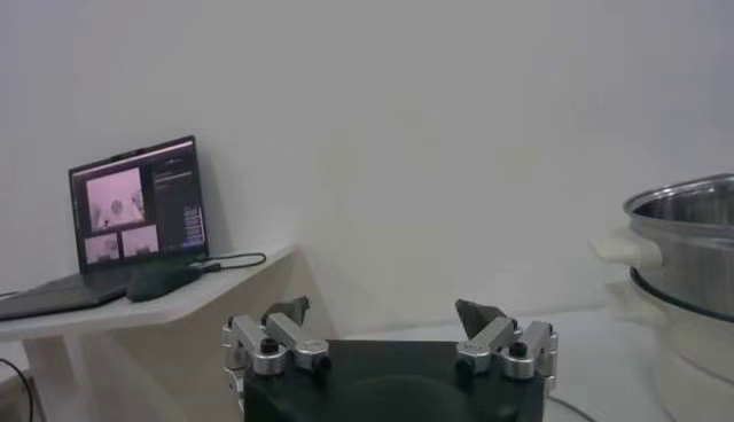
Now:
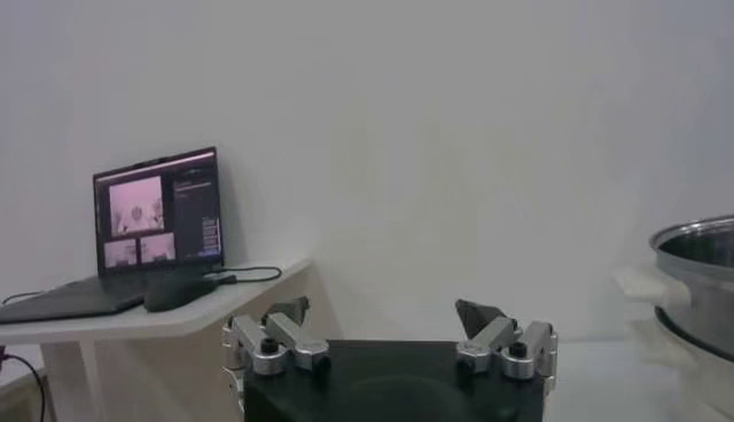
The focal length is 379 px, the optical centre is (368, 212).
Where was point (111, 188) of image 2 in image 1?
[89, 183]
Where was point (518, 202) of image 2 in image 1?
[499, 178]
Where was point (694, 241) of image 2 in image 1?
[666, 206]
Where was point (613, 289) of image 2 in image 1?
[593, 259]
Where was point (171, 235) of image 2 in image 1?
[153, 227]
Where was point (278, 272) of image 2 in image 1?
[262, 257]
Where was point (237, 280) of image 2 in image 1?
[222, 267]
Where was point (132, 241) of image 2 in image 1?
[113, 235]
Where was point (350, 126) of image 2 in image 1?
[329, 109]
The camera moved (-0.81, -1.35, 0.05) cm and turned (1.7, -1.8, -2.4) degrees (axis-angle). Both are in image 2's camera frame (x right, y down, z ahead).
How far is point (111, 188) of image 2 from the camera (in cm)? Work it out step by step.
In image 1: (89, 183)
Lens distortion: small
With the camera's turn undone = (89, 183) rotated by (-1.7, 1.8, 2.4) degrees = (109, 184)
Shift in y = 184 - 188 = -4 px, too small to triangulate
Estimated depth ~ 91.1 cm
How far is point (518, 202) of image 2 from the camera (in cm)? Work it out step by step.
In image 1: (499, 178)
Lens distortion: small
With the camera's turn undone = (499, 178) rotated by (-1.7, 1.8, 2.4) degrees = (513, 195)
Shift in y = 195 - 202 = -7 px, too small to triangulate
Estimated depth ~ 66.6 cm
